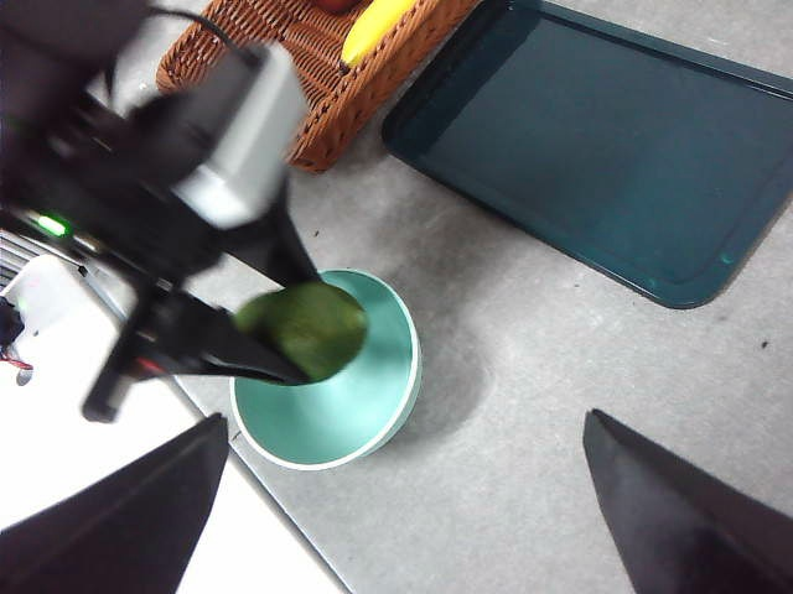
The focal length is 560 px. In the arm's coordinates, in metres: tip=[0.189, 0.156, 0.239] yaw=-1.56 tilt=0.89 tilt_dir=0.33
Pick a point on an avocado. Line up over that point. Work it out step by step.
Avocado: at (304, 327)
Where the gripper would land: (549, 516)
Offset right in the picture ≈ -0.091 m
Offset up in the picture ≈ 0.077 m
Picture right, in the arm's axes = (cos(yaw), sin(yaw)) = (cos(-1.56), sin(-1.56)) = (0.011, -1.000)
Picture up, in the arm's axes = (-sin(yaw), cos(yaw)) = (1.000, 0.011)
Move = offset right × picture right + offset up × picture up = -0.091 × (0.011, -1.000) + 0.077 × (1.000, 0.011) = (0.076, 0.092) m
Goal = tip + move = (0.189, 0.156) + (0.076, 0.092) = (0.265, 0.248) m
Length of the move = √(0.076² + 0.092²) = 0.119 m
Lined up to begin with (within 0.02 m)? 0.119 ≥ 0.02, so no
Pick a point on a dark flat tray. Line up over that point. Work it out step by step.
Dark flat tray: at (595, 149)
Where the gripper would land: (549, 516)
Offset right in the picture ≈ 0.056 m
Offset up in the picture ≈ 0.227 m
Picture right, in the arm's axes = (cos(yaw), sin(yaw)) = (cos(-1.56), sin(-1.56)) = (0.011, -1.000)
Picture up, in the arm's axes = (-sin(yaw), cos(yaw)) = (1.000, 0.011)
Move = offset right × picture right + offset up × picture up = 0.056 × (0.011, -1.000) + 0.227 × (1.000, 0.011) = (0.228, -0.054) m
Goal = tip + move = (0.189, 0.156) + (0.228, -0.054) = (0.417, 0.102) m
Length of the move = √(0.228² + (-0.054)²) = 0.234 m
Lined up to begin with (within 0.02 m)? 0.234 ≥ 0.02, so no
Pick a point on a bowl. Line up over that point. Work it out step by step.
Bowl: at (361, 415)
Where the gripper would land: (549, 516)
Offset right in the picture ≈ -0.109 m
Offset up in the picture ≈ 0.061 m
Picture right, in the arm's axes = (cos(yaw), sin(yaw)) = (cos(-1.56), sin(-1.56)) = (0.011, -1.000)
Picture up, in the arm's axes = (-sin(yaw), cos(yaw)) = (1.000, 0.011)
Move = offset right × picture right + offset up × picture up = -0.109 × (0.011, -1.000) + 0.061 × (1.000, 0.011) = (0.060, 0.110) m
Goal = tip + move = (0.189, 0.156) + (0.060, 0.110) = (0.249, 0.266) m
Length of the move = √(0.060² + 0.110²) = 0.125 m
Lined up to begin with (within 0.02 m)? 0.125 ≥ 0.02, so no
